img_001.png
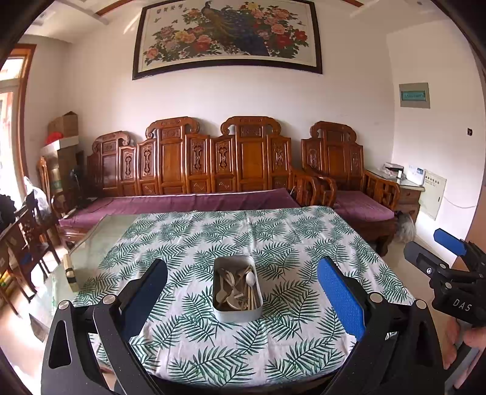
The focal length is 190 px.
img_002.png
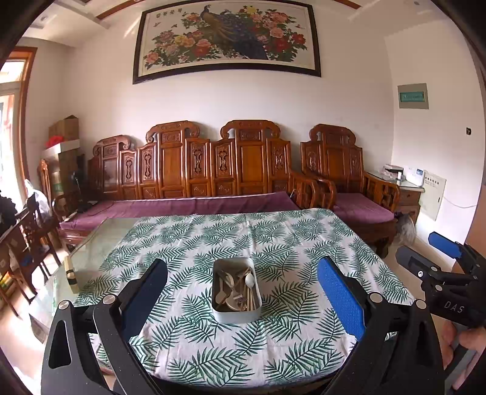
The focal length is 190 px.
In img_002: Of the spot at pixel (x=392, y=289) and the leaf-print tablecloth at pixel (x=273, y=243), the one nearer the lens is the spot at pixel (x=392, y=289).
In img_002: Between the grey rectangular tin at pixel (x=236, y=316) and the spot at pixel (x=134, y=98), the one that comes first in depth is the grey rectangular tin at pixel (x=236, y=316).
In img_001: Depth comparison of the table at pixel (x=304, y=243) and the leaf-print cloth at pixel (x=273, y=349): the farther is the table.
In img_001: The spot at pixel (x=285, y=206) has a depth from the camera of 1.29 metres.
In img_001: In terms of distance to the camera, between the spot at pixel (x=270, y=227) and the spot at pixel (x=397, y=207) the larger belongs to the spot at pixel (x=397, y=207).
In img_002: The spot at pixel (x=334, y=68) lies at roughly 1.33 metres from the camera.
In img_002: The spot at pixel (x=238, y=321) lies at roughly 0.40 metres from the camera.
